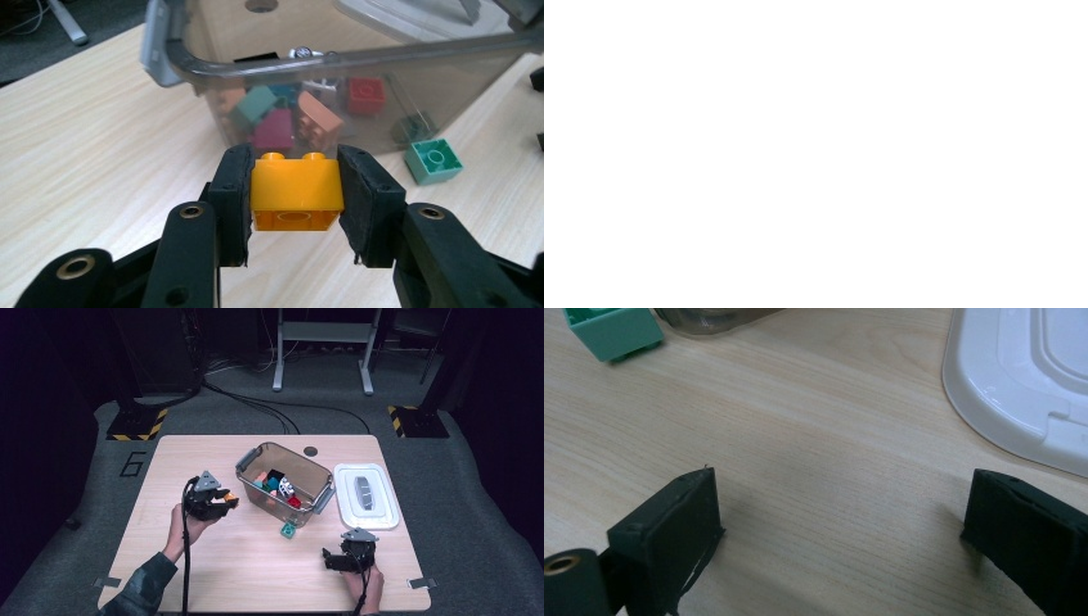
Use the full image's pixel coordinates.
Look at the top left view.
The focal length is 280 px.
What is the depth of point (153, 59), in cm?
17.5
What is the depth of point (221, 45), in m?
0.278
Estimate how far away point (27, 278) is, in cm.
20.6
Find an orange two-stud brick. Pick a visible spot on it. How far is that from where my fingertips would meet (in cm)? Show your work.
Where the fingertips would meet: at (295, 172), depth ~ 11.4 cm
Orange two-stud brick: at (295, 191), depth ~ 9.4 cm
Ahead = object depth - fingertip depth = 9.4 - 11.4 = -2.0 cm
Right of the fingertips ~ -0.1 cm
Down from the fingertips ~ 0.5 cm
Straight-line distance = sqrt(ahead**2 + right**2 + down**2) = sqrt((-2.0)**2 + (-0.1)**2 + 0.5**2) = 2.1 cm
